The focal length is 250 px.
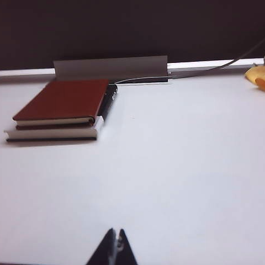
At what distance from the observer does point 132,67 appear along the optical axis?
80.2 centimetres

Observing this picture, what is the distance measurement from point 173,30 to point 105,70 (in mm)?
246

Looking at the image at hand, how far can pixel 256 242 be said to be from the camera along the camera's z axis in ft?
0.842

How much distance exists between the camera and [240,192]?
12.59 inches

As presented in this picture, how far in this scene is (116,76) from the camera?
0.819m

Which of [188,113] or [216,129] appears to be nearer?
[216,129]

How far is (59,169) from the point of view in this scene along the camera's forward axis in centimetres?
39.5

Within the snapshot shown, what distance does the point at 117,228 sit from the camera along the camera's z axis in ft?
0.940

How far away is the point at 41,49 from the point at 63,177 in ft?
1.977

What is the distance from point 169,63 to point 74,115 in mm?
464

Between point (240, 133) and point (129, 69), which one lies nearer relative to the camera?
point (240, 133)

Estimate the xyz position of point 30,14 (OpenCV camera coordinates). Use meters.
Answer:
(-0.313, -0.360, 0.776)

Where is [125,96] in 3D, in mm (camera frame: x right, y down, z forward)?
(-16, -92, 645)

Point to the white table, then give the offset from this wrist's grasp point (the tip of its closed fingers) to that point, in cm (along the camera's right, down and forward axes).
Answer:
[190, 165], offset (9.4, 1.3, 27.9)

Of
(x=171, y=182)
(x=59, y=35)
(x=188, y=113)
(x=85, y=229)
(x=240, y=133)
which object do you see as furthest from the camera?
(x=59, y=35)

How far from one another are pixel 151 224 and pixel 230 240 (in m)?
0.086

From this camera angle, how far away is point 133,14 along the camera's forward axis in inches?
29.33

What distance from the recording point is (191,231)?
0.901 feet
